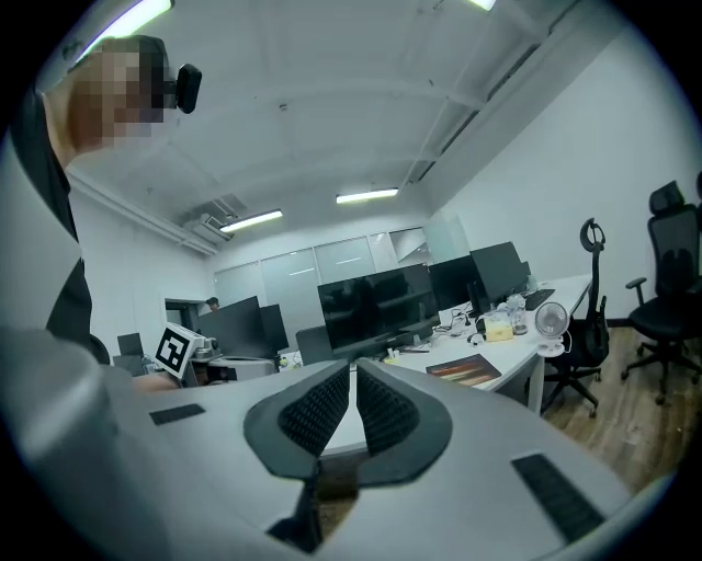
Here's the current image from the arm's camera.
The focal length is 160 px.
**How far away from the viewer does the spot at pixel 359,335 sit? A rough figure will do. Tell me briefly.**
About 0.8 m.

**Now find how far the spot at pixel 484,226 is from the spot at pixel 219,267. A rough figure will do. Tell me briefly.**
roughly 5.3 m

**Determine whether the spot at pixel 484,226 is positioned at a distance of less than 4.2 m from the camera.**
yep

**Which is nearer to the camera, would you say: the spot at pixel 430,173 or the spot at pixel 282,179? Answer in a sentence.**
I'd say the spot at pixel 282,179.

